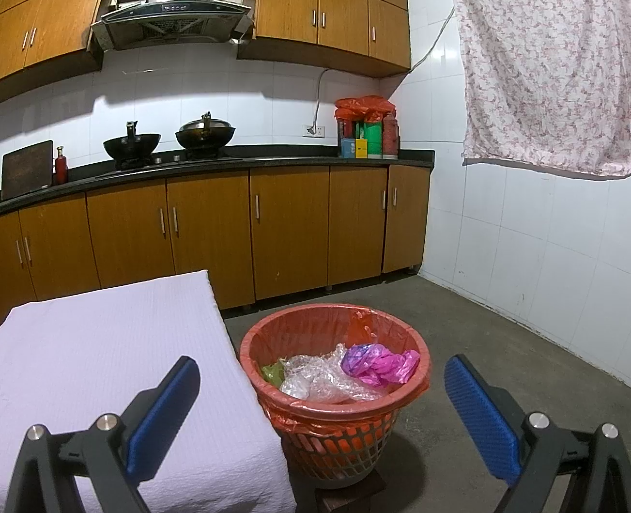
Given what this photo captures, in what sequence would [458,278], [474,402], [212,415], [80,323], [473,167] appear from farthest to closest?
1. [458,278]
2. [473,167]
3. [80,323]
4. [212,415]
5. [474,402]

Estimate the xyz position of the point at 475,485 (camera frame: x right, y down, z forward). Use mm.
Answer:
(438, 618, 540)

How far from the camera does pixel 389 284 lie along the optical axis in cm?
184.8

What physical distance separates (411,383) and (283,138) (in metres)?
1.846

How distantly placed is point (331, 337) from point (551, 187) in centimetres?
132.5

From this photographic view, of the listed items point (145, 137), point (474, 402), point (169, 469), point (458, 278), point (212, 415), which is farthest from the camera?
point (458, 278)

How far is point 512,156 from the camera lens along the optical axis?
125.0cm

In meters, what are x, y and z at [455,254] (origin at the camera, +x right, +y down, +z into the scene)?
(0.863, -0.025, 1.698)

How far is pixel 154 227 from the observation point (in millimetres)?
1166

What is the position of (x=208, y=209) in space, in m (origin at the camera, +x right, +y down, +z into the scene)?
(-0.475, -0.214, 1.261)

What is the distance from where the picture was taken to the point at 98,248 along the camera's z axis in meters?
1.058

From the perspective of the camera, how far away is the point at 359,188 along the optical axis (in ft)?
5.194

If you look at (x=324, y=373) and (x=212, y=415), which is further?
(x=324, y=373)

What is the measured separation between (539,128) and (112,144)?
6.855 feet

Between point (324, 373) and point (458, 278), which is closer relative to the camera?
point (324, 373)

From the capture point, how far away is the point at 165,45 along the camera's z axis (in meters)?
1.333

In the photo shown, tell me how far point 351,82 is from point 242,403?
2.263 meters

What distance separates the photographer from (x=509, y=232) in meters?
1.340

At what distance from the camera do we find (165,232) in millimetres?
1196

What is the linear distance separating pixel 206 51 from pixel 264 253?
1377 millimetres

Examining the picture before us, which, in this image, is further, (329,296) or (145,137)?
(329,296)

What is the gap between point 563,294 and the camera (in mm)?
1071

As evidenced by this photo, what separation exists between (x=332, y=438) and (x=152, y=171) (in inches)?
47.23
